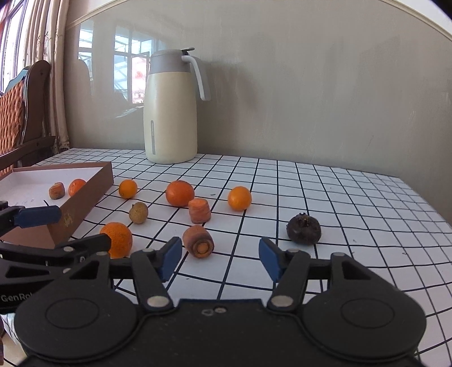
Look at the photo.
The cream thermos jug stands 25.9 cm high.
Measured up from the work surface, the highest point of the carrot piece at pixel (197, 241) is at 2.9 cm.
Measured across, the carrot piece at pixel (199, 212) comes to 2.8 cm.
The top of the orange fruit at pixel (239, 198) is 2.9 cm above the work surface.
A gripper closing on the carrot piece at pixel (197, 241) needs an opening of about 2.8 cm.
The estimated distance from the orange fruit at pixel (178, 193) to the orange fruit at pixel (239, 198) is 8.7 cm.
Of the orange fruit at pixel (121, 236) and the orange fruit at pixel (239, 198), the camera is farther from the orange fruit at pixel (239, 198).
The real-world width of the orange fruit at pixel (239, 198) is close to 3.4 cm.
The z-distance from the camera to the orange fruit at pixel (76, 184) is 29.8 cm.
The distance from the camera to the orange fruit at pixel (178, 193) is 29.8 cm.
